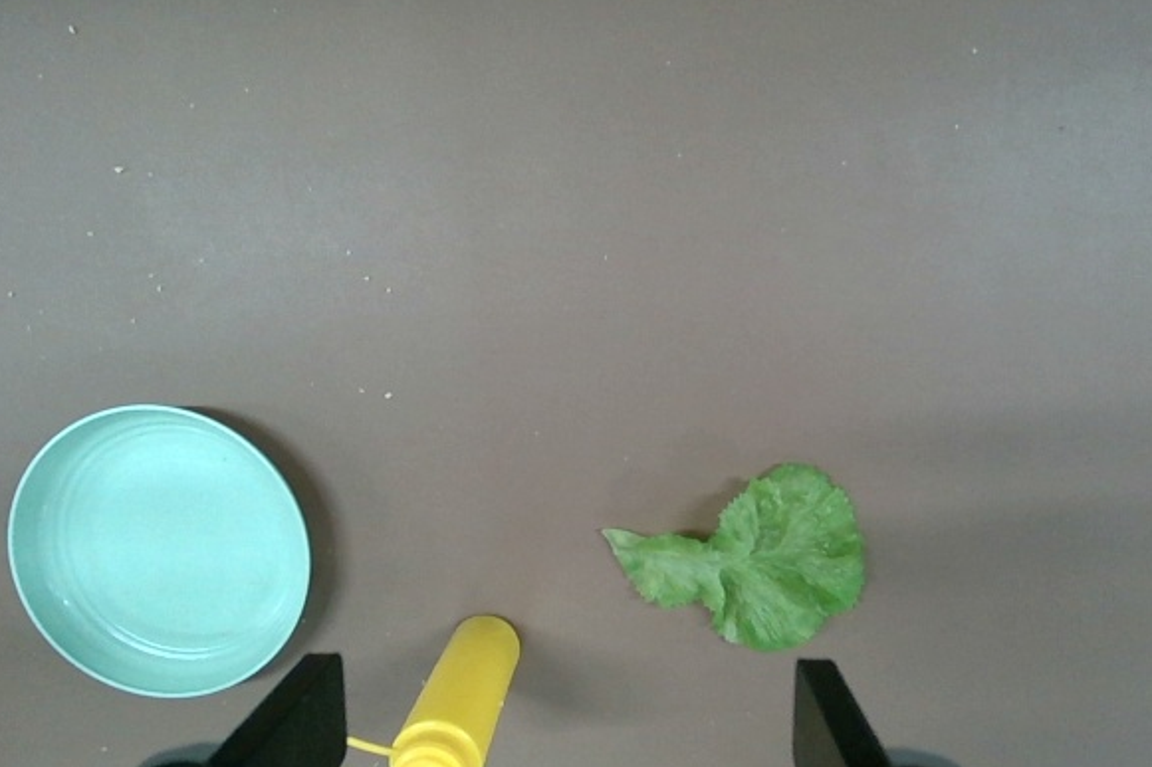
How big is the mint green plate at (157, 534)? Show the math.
Actual size ≈ 19.7 cm
Edges: (20, 482), (295, 619)
Apparent size = √((295 - 20)² + (619 - 482)²) = 307 px
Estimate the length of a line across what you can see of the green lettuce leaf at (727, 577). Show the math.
Actual size ≈ 14.2 cm
Edges: (656, 604), (857, 530)
Apparent size = √((857 - 656)² + (604 - 530)²) = 214 px
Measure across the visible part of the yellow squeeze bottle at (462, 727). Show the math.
Actual size ≈ 4.6 cm
Edges: (416, 701), (488, 743)
Apparent size = √((488 - 416)² + (743 - 701)²) = 83 px
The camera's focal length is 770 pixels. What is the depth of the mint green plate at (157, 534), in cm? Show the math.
Depth = focal length × actual size / apparent size = 770 × 19.7 / 307 = 49.4 cm
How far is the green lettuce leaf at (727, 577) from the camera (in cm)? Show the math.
Depth = focal length × actual size / apparent size = 770 × 14.2 / 214 = 51.1 cm
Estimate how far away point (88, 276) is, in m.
0.500
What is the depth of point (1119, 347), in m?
0.492
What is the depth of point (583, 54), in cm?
47.5
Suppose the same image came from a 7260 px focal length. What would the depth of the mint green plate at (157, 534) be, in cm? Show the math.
Depth = focal length × actual size / apparent size = 7260 × 19.7 / 307 = 465.9 cm
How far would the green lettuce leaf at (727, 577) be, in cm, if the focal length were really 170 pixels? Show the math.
Depth = focal length × actual size / apparent size = 170 × 14.2 / 214 = 11.3 cm
